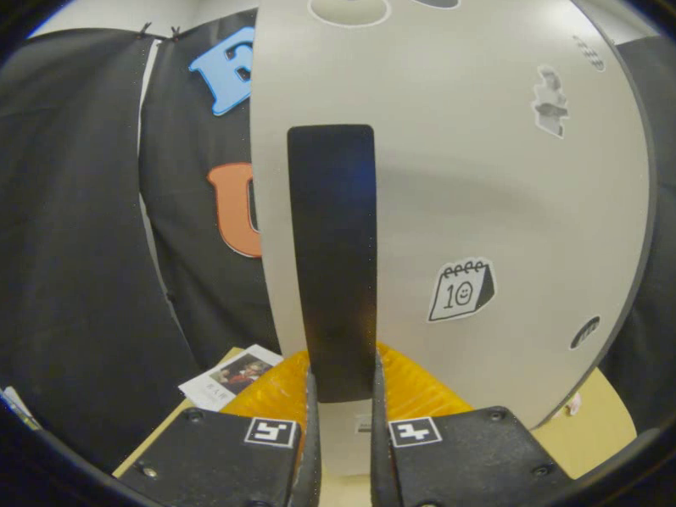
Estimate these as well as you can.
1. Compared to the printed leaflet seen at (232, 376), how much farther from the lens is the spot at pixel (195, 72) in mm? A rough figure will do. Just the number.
367
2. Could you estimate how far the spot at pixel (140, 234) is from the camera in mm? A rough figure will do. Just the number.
699
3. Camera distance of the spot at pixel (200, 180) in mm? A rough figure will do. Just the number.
668
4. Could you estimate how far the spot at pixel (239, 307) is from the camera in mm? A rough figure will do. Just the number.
728
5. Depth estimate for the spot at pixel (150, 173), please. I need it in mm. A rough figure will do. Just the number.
678
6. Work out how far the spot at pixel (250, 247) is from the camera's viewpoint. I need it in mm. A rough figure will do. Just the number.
681
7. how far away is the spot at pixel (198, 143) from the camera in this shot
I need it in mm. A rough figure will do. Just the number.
649
